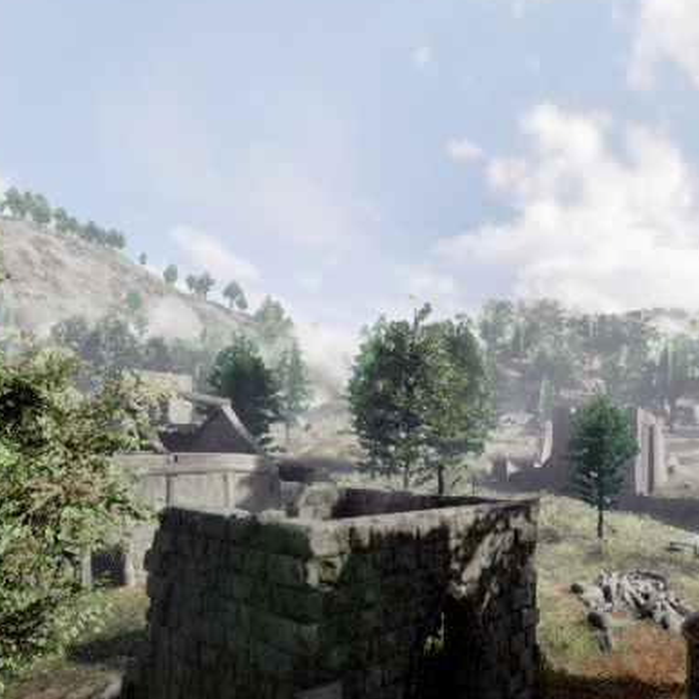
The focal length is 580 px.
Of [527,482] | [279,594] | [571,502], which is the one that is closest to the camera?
[279,594]

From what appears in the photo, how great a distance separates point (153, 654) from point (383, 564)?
4892 millimetres

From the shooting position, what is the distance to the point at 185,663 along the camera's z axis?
932 cm

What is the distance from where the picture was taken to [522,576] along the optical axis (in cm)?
1061

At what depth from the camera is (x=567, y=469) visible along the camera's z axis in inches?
1517

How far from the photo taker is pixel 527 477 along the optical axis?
4066 centimetres

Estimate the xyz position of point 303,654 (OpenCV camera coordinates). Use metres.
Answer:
(-0.61, 3.94, 7.14)

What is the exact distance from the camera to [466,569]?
9571mm

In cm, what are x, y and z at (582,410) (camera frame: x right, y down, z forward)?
(1175, 305, 2787)

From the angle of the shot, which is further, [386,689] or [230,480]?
[230,480]

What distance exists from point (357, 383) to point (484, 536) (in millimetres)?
33189

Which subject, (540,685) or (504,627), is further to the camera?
(540,685)

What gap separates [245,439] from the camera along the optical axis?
28266 mm

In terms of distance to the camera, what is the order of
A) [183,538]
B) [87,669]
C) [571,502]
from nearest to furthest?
[183,538], [87,669], [571,502]

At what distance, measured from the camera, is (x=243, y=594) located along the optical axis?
8.36 m

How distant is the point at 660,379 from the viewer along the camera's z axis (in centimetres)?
6861

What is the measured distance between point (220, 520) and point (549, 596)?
13.8 meters

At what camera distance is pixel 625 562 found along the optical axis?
2282 cm

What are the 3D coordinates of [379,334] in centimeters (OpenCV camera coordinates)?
(238, -96, 4466)

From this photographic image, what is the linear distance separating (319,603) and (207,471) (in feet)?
59.9

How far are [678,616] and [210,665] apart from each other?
1586 centimetres

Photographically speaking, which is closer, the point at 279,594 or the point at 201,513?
the point at 279,594

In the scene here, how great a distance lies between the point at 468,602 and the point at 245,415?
2950cm
